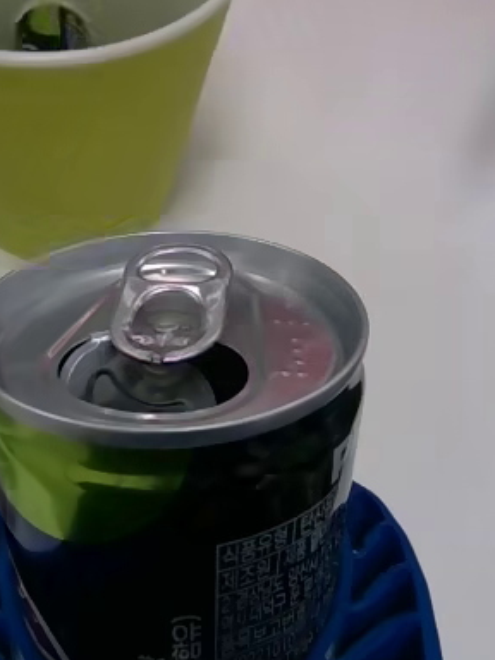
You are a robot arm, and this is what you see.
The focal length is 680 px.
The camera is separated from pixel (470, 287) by 51 centimeters.
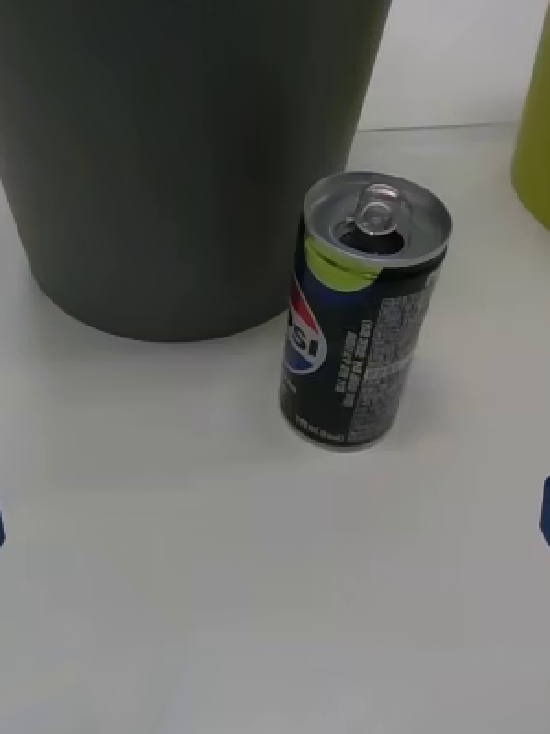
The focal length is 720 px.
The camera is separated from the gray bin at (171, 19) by 21 centimeters.
